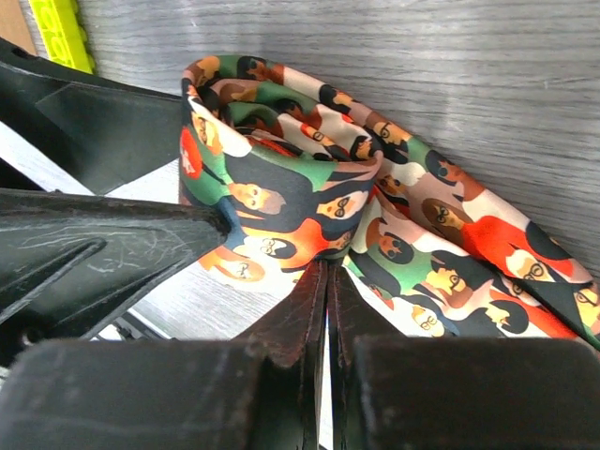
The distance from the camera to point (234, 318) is 31 cm.
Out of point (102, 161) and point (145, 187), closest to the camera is point (102, 161).
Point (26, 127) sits 18 cm from the camera.
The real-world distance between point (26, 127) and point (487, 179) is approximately 18 cm.
